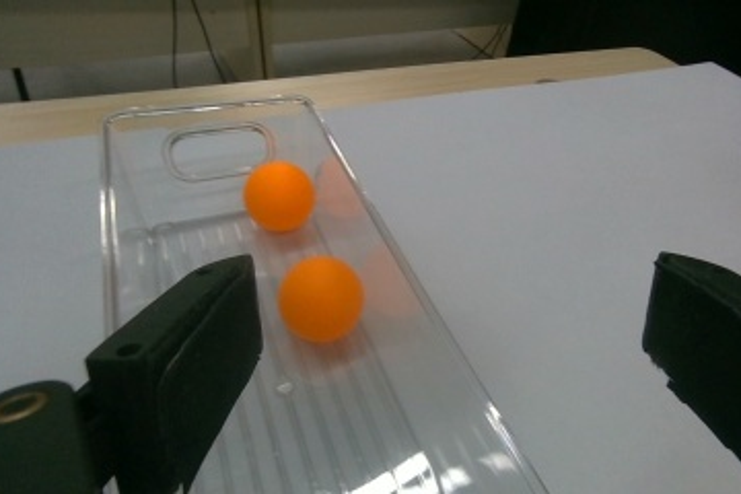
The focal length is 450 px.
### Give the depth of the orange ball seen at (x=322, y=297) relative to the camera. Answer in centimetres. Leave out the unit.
19.4

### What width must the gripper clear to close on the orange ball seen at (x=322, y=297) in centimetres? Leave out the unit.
3.8

